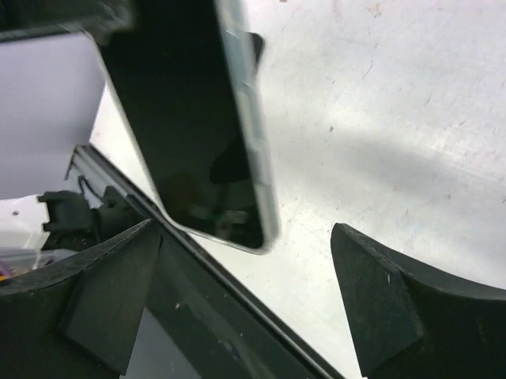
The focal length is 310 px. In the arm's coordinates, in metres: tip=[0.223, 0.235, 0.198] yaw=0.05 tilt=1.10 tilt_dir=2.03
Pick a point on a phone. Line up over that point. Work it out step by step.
Phone: at (182, 69)
Spot straight below the gripper: (245, 227)
Gap right in the image ≈ 0.007 m (measured parallel to the ground, though from here the point appears left of the landing spot)
Gap up in the image ≈ 0.060 m
Image right, in the arm's axes = (cos(yaw), sin(yaw)) = (cos(0.05), sin(0.05)) = (0.999, 0.050)
Image up, in the arm's axes = (-sin(yaw), cos(yaw)) = (-0.050, 0.999)
Move = gap right × image right + gap up × image up = 0.007 × (0.999, 0.050) + 0.060 × (-0.050, 0.999) = (0.004, 0.060) m
Target = tip + move = (0.223, 0.235) + (0.004, 0.060) = (0.227, 0.295) m
Length of the move = √(0.004² + 0.060²) = 0.060 m
Lined up to begin with (within 0.02 m)? 0.060 ≥ 0.02, so no
